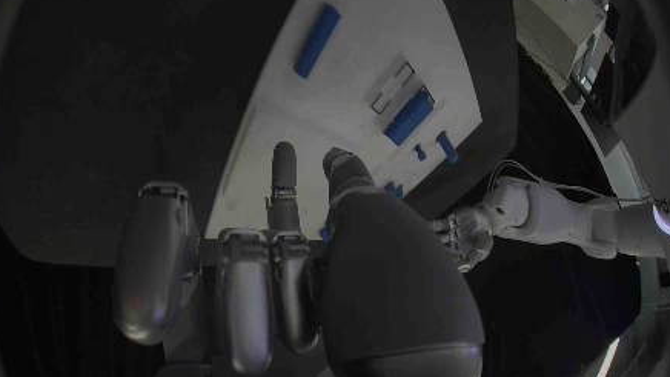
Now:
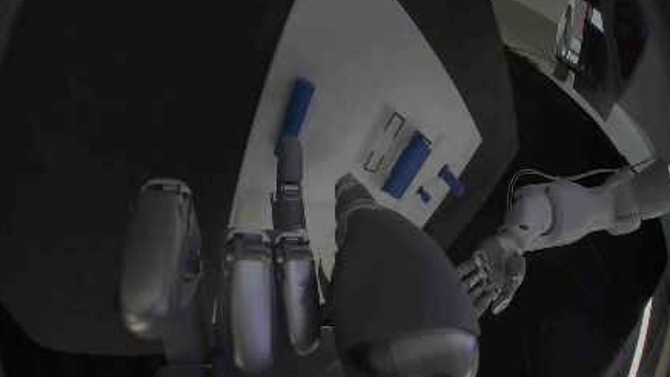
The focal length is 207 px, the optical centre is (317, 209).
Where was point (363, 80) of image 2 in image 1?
[383, 25]
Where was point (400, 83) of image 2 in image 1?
[415, 39]
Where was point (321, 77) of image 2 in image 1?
[347, 11]
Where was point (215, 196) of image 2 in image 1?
[231, 99]
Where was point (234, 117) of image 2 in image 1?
[263, 27]
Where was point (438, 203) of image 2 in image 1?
[433, 168]
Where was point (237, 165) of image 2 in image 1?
[257, 72]
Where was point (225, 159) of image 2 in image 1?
[247, 64]
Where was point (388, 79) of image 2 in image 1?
[405, 31]
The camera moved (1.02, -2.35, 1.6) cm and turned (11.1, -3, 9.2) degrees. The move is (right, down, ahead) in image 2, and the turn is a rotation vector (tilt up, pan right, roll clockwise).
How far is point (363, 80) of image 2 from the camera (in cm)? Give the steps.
Same point in image 1: (383, 25)
Lens distortion: too large to triangulate
Depth ≈ 15.5 cm
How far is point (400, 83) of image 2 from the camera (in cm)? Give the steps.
Same point in image 1: (415, 39)
Lens distortion: too large to triangulate
Depth ≈ 17.1 cm
